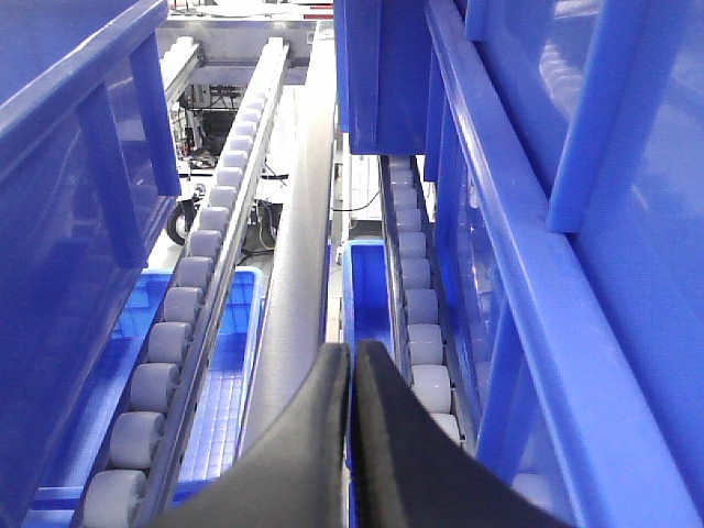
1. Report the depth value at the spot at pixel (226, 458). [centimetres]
91.6cm
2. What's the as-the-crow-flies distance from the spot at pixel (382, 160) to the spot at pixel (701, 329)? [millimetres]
472mm
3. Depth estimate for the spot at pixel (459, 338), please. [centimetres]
37.1cm
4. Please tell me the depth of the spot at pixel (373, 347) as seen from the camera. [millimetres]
112mm
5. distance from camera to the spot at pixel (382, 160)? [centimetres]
57.3cm
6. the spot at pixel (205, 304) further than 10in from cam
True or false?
true
